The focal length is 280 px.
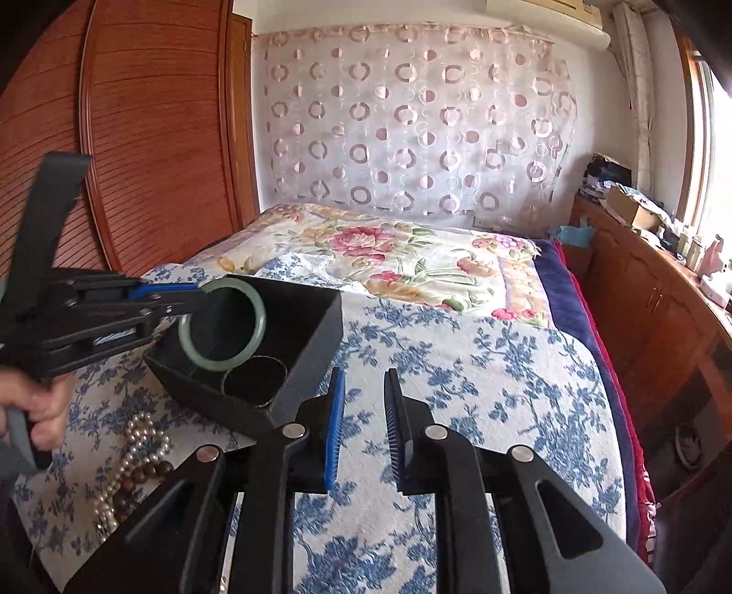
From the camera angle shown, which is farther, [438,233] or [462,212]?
[462,212]

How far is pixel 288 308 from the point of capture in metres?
0.257

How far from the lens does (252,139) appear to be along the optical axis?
187.8 centimetres

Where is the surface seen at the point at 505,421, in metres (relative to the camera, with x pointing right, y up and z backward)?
(0.114, -0.092, -0.194)

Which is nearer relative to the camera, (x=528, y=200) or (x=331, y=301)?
(x=331, y=301)

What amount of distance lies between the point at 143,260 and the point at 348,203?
5.197 feet

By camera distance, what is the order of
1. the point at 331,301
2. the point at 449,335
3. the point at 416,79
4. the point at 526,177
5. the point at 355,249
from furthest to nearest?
the point at 526,177 > the point at 416,79 > the point at 355,249 > the point at 449,335 > the point at 331,301

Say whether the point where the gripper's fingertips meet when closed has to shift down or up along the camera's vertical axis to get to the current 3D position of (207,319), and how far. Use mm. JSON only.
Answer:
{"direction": "up", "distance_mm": 26}

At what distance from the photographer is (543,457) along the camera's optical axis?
0.535 feet

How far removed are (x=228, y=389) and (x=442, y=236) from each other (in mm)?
1159

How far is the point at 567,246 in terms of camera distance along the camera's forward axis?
1.307 metres

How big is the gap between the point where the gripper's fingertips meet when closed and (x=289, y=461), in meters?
0.066

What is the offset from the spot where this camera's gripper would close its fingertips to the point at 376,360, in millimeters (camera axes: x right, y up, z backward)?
(10, -11, -124)

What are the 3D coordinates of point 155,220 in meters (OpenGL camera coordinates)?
(-0.780, 0.328, -0.799)

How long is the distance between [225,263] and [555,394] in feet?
3.195

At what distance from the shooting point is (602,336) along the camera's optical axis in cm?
112.8

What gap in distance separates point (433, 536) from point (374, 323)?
21.1 centimetres

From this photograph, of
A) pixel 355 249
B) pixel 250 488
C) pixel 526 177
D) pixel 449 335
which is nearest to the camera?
pixel 250 488

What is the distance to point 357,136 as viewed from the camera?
174.3 centimetres

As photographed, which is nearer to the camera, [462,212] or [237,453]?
[237,453]

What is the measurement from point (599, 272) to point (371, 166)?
1.686 m

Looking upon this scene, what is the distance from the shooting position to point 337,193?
6.711 ft

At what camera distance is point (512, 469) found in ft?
0.200

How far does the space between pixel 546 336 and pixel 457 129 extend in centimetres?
182.3

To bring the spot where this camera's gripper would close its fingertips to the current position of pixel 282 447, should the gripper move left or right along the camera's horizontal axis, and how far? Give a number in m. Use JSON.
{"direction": "left", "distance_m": 0.024}

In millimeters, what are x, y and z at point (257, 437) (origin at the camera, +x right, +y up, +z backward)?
(-76, -92, -175)

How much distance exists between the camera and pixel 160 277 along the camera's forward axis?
1.264 feet
